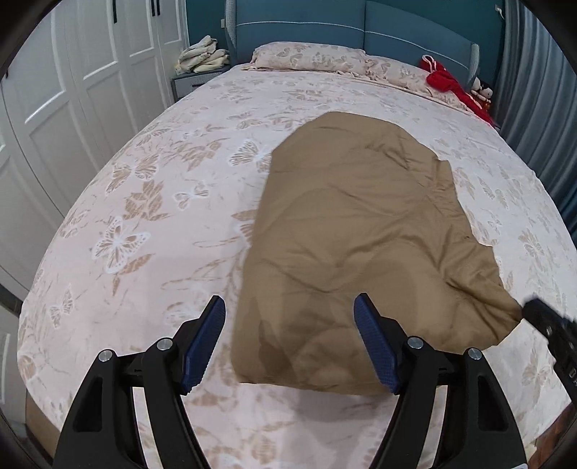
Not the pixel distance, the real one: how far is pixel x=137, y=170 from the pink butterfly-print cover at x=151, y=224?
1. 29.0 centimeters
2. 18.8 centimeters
2.
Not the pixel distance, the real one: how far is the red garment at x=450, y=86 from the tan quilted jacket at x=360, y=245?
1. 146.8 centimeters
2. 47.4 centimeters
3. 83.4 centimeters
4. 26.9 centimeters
1.
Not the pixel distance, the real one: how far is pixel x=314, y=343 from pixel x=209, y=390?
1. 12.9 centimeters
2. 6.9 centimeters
1.
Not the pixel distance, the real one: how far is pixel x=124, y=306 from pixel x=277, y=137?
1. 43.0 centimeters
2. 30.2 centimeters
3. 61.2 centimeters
1.
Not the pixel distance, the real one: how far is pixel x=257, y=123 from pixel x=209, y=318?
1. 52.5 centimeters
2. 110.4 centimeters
1.
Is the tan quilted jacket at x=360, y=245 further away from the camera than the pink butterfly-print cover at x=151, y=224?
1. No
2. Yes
1.
